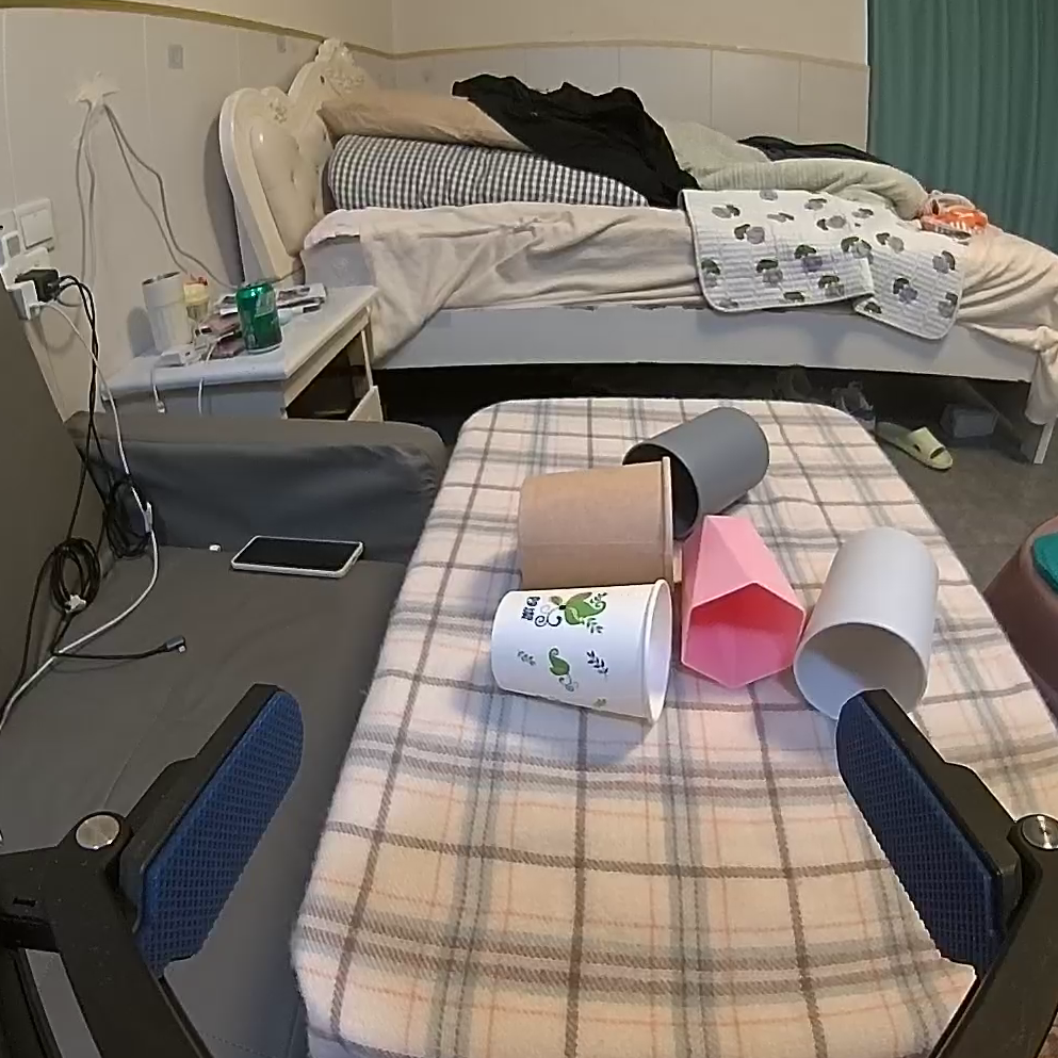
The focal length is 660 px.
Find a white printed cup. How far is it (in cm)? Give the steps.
Pixel: (600, 645)
Edge pixels: (582, 588), (582, 706)
Size in the image = 706 - 588 = 118 px
Physical size ~ 5.8 cm
Depth = focal length * physical size / size in the image = 660 * 5.8 / 118 = 32.4 cm
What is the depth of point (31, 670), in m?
0.560
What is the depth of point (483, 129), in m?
1.449
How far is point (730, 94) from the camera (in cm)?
232.8
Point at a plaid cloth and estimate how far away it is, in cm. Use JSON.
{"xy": [369, 174], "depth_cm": 144.0}
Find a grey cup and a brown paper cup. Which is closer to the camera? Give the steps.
Grey cup: at (718, 453), depth ~ 44.8 cm
Brown paper cup: at (588, 524), depth ~ 36.7 cm
Comparison: 36.7 < 44.8
Closer to the camera: brown paper cup
